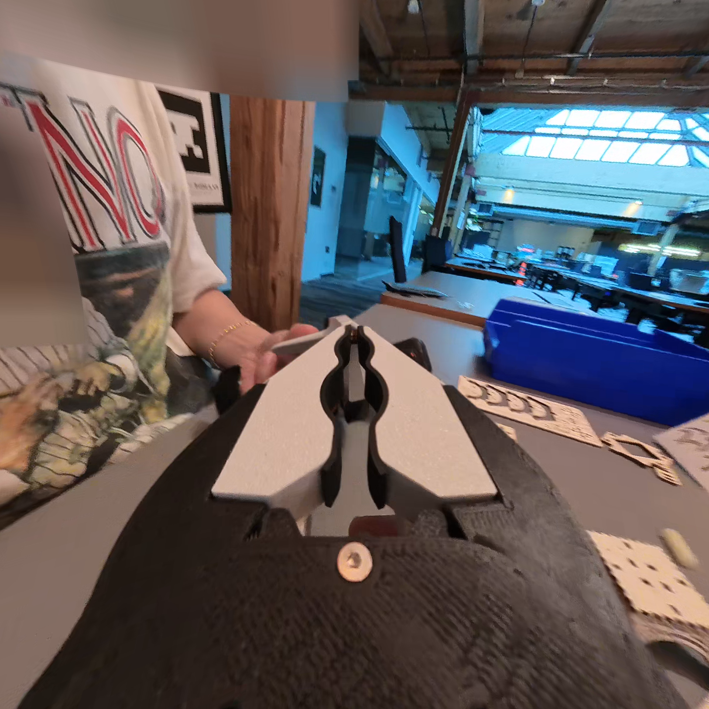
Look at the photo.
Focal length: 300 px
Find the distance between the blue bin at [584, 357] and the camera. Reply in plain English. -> The estimated depth of the blue bin at [584, 357] from the camera is 417mm.
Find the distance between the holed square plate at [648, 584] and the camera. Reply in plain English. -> The estimated depth of the holed square plate at [648, 584] from the camera is 167mm.
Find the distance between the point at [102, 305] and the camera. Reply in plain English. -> The estimated depth of the point at [102, 305] from the camera is 239mm.
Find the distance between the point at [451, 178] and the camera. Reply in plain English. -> The estimated depth of the point at [451, 178] from the camera is 4683mm.
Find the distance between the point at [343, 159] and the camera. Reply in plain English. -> The estimated depth of the point at [343, 159] from the camera is 4962mm.
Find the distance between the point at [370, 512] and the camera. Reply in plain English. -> The estimated depth of the point at [370, 512] from the camera is 217mm.
